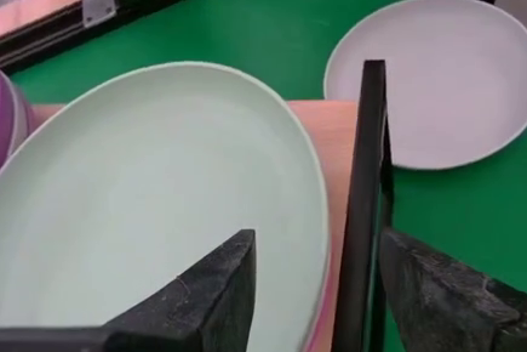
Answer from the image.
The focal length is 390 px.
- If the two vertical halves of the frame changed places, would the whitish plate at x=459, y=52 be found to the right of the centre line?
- no
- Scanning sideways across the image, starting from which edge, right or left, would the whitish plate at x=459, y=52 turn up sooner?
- right
